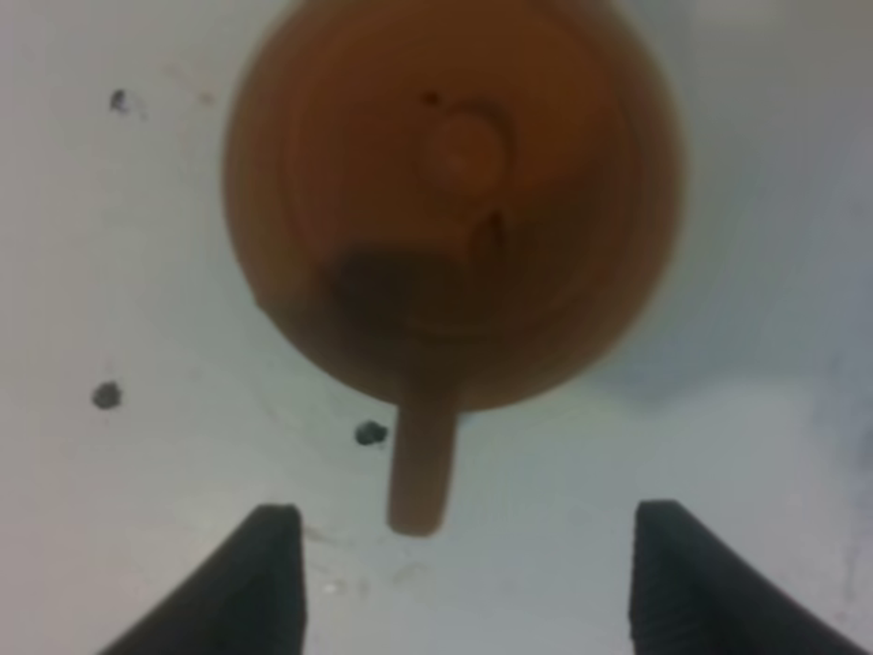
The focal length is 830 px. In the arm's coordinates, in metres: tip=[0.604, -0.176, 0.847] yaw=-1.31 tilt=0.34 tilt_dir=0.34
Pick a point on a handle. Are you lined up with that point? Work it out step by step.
Handle: at (419, 470)
Going straight down, the gripper lands at: (446, 426)
Gap right in the picture ≈ -0.007 m
Gap up in the picture ≈ -0.011 m
Picture right, in the arm's axes = (cos(yaw), sin(yaw)) = (cos(-1.31), sin(-1.31)) = (0.258, -0.966)
Picture up, in the arm's axes = (-sin(yaw), cos(yaw)) = (0.966, 0.258)
Move = gap right · picture right + gap up · picture up = -0.007 · (0.258, -0.966) + (-0.011) · (0.966, 0.258) = (-0.012, 0.004) m
New position = tip + move = (0.604, -0.176) + (-0.012, 0.004) = (0.592, -0.172) m
Length of the move = √((-0.012)² + 0.004²) = 0.013 m
Lined up (within 0.02 m)? 0.013 < 0.02, so yes
